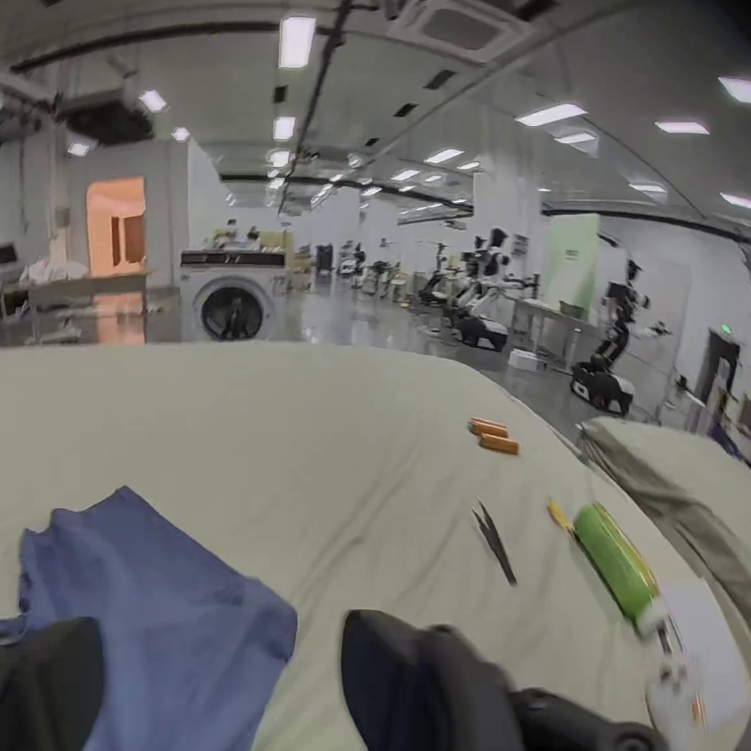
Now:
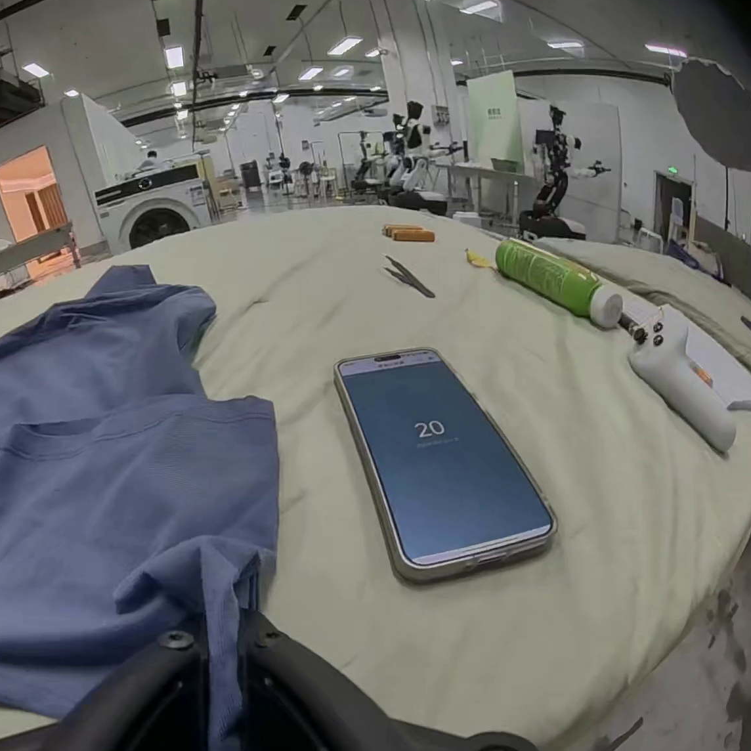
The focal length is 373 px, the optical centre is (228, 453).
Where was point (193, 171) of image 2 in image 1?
[281, 259]
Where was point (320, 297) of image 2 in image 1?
[415, 558]
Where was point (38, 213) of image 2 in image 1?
[118, 239]
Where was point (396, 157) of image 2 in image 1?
[468, 278]
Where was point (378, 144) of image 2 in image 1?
[453, 260]
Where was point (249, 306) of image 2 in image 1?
[347, 547]
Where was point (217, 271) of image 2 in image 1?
[309, 451]
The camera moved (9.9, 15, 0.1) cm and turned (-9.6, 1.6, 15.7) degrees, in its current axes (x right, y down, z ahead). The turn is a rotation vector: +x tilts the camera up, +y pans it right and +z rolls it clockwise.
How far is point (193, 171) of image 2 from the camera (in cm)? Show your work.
Same point in image 1: (281, 259)
Lens distortion: too large to triangulate
Estimated depth ≈ 163.1 cm
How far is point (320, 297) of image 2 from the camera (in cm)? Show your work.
Same point in image 1: (415, 558)
Lens distortion: too large to triangulate
Estimated depth ≈ 34.5 cm
